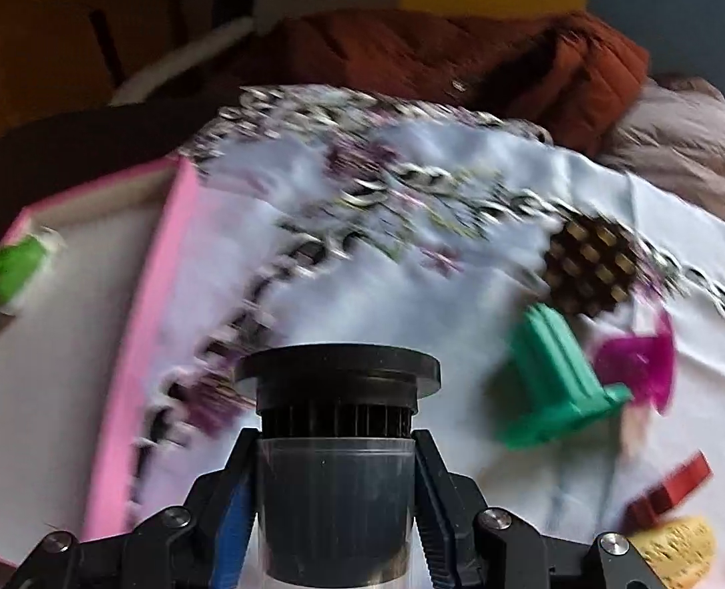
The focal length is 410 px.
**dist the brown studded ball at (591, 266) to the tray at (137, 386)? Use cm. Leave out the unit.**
25.4

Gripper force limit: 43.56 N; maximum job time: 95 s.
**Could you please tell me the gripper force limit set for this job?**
43.56 N

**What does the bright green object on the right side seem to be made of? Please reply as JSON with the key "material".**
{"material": "plastic"}

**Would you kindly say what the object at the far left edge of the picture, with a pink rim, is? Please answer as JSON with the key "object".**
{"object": "tray"}

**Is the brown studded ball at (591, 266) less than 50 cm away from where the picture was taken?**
Yes

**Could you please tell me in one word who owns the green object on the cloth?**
Unknown

